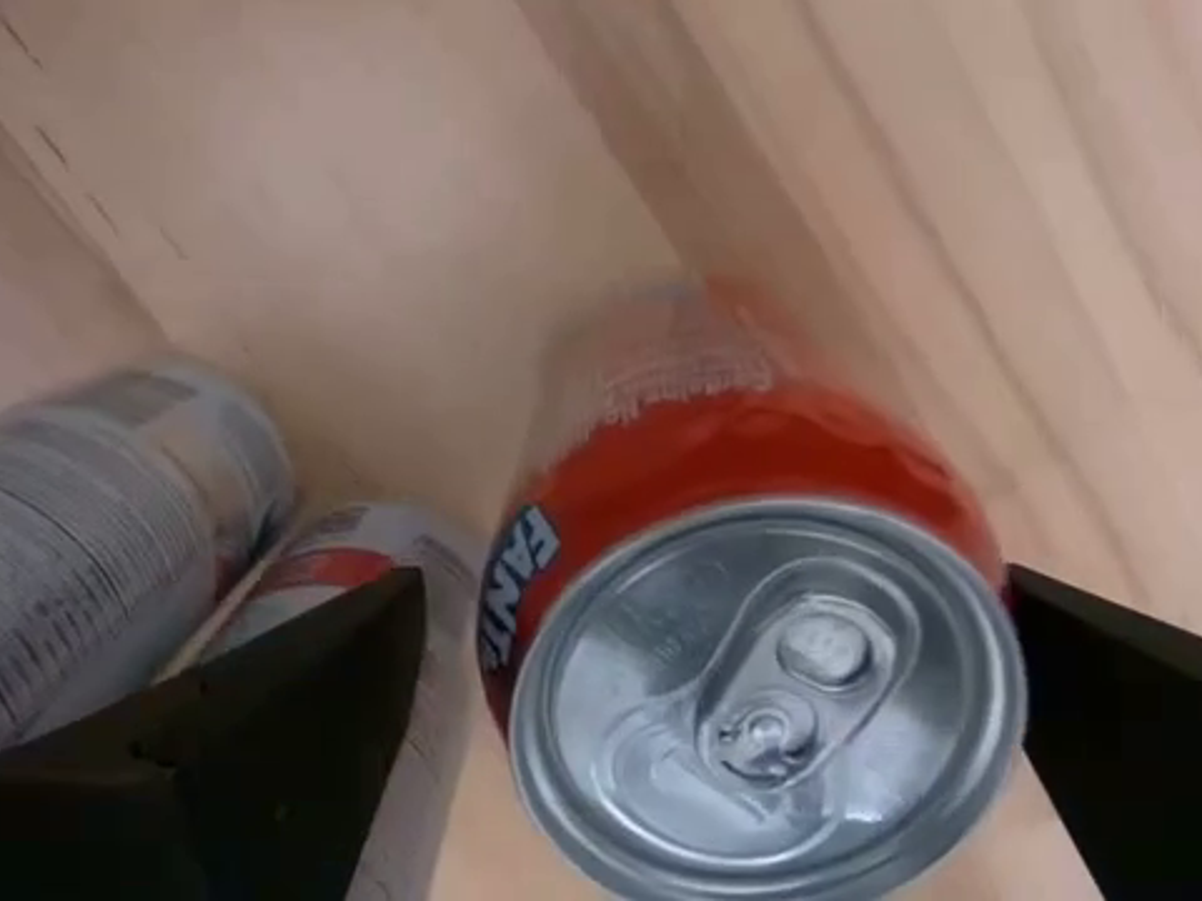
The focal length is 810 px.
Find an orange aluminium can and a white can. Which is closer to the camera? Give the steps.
Orange aluminium can: pixel (749, 649), depth: about 7.8 cm
White can: pixel (366, 539), depth: about 18.0 cm
Comparison: 7.8 < 18.0
Closer to the camera: orange aluminium can
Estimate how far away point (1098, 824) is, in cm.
8.5
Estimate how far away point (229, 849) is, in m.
0.065
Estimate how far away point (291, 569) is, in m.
0.167
